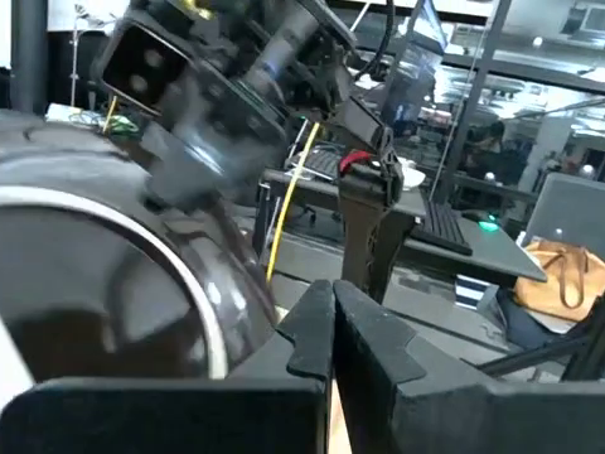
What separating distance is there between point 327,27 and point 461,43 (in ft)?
10.31

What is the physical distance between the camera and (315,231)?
371.5 centimetres

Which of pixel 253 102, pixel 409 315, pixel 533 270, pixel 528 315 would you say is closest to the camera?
pixel 253 102

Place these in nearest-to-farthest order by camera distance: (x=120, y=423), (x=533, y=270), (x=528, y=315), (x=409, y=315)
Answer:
(x=120, y=423) → (x=533, y=270) → (x=528, y=315) → (x=409, y=315)

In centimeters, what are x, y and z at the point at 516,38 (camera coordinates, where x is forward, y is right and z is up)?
(283.4, 145.9, 129.0)

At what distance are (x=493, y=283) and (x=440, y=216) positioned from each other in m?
0.30

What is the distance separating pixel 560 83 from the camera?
2831mm

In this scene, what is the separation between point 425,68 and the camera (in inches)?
47.04

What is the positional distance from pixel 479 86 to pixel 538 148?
64.2 cm

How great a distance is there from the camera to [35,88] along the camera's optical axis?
1.68 metres

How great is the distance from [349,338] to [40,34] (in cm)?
206.5

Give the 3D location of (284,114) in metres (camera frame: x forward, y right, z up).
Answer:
(0.223, -0.010, 0.061)

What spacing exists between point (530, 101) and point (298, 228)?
2028 millimetres

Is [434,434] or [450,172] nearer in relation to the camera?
[434,434]

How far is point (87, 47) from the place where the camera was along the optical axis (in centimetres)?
299.7

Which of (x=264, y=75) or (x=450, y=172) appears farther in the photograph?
(x=450, y=172)

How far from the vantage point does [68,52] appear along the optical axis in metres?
2.98

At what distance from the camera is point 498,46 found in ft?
9.41

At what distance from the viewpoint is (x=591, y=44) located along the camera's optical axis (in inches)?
108.19

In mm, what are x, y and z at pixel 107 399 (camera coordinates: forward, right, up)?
(34, -17, -15)

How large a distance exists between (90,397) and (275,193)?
1.06 metres

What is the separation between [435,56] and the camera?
1227 millimetres

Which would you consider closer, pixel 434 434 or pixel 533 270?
pixel 434 434
